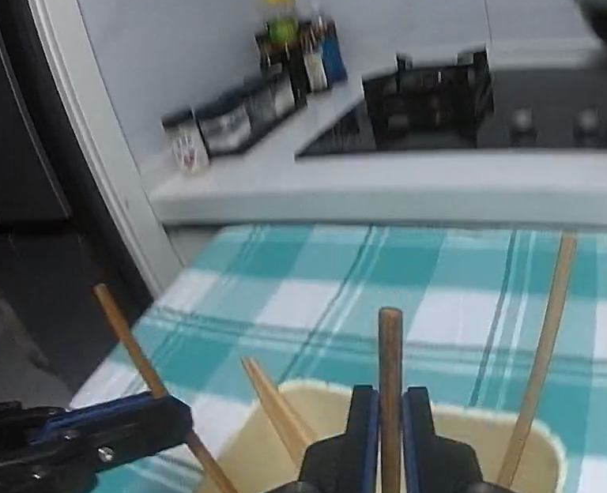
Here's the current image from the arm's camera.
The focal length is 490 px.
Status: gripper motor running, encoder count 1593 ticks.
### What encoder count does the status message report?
1593 ticks

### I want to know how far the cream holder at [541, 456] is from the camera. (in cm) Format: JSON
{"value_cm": 17.7}

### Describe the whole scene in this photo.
Dark gripper jaws reach over a table with a checked cloth, where thin wooden sticks stand in and around a cream container. Behind the table is a pale kitchen counter with a black cooktop, some jars and a few bottles.

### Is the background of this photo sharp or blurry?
Somewhat blurry

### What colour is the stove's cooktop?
The cooktop is black.

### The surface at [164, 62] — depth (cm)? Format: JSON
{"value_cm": 80.7}

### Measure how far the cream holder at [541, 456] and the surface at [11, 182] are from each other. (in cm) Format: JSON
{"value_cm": 110.7}

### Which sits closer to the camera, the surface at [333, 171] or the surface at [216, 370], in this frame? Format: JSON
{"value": "surface at [216, 370]"}

